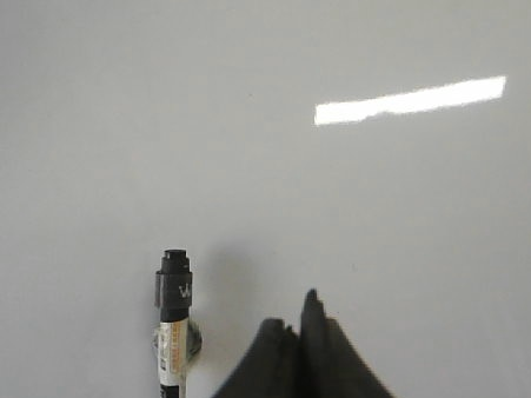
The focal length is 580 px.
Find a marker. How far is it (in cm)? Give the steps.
Location: (174, 277)
Opposite edges: (157, 346), (195, 344)
Size in pixels = sqrt((195 - 157)^2 + (346 - 344)^2) = 38 px
Real size ≈ 2.2 cm
Distance from the camera = focal length * real size / size in pixels = 580 * 2.2 / 38 = 33.6 cm
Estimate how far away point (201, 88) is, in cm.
35.0
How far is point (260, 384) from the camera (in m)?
0.095
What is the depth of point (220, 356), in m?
0.369
